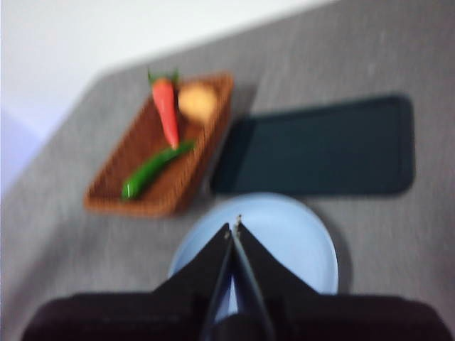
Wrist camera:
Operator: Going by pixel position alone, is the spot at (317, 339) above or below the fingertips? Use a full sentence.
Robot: In the camera image, the spot at (317, 339) is below the fingertips.
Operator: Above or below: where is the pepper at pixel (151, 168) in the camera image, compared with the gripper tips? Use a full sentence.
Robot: The pepper at pixel (151, 168) appears above the gripper tips in the camera image.
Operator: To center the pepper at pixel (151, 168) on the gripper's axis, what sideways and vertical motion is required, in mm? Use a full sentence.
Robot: The alignment correction needed for the pepper at pixel (151, 168) in the tool frame is 132 mm left and 114 mm down.
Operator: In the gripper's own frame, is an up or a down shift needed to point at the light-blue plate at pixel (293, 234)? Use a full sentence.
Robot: In the tool frame, the vertical direction toward the light-blue plate at pixel (293, 234) is down.
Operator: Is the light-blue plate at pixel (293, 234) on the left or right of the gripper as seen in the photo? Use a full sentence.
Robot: To reach the light-blue plate at pixel (293, 234), the hand has to go right.
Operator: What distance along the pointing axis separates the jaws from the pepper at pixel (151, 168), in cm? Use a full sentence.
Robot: The forward distance from the fingertips along the tool axis to the pepper at pixel (151, 168) is 37.8 cm.
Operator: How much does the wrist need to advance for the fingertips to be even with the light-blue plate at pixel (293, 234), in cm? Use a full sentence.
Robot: Measured along the approach axis, the fingertips are short of the light-blue plate at pixel (293, 234) by 21.8 cm.
